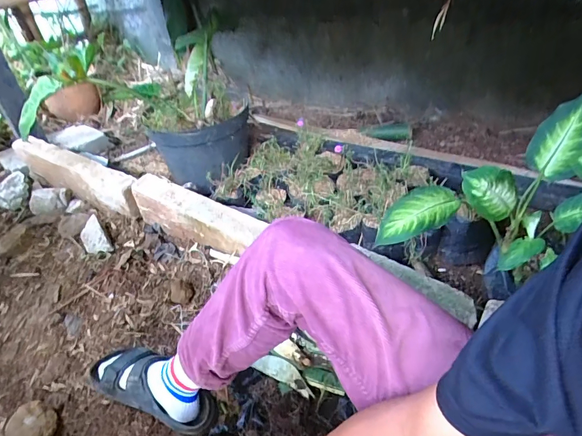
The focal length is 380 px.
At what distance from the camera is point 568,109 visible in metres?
0.576

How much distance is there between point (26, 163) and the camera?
4.526 ft

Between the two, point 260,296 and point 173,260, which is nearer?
point 260,296

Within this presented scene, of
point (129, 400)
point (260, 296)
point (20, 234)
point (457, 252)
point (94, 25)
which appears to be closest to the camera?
point (260, 296)

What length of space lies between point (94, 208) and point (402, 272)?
1044mm

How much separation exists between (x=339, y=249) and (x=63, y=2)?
237.5 centimetres

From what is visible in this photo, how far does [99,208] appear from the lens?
126.8 cm

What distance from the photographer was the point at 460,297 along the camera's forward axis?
0.722 m

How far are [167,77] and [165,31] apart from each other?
215 millimetres

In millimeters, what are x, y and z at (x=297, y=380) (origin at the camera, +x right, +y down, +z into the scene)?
(12, 315, 726)

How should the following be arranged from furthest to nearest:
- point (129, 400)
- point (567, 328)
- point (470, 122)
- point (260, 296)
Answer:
point (470, 122), point (129, 400), point (260, 296), point (567, 328)

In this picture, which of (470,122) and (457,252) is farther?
(470,122)

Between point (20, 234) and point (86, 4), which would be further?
point (86, 4)

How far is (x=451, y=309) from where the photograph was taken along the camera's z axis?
0.723 metres

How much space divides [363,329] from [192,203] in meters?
0.715

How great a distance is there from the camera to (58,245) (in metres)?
1.152

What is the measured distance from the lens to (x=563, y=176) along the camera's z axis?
58.2 cm

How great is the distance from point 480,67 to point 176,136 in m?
0.999

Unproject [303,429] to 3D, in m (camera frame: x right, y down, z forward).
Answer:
(0.022, 0.367, 0.646)

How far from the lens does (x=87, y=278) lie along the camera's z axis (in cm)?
101.4

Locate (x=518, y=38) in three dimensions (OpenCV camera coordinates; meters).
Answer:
(0.618, -0.490, 1.062)

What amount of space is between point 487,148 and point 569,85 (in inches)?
11.13

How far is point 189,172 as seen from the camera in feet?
4.368
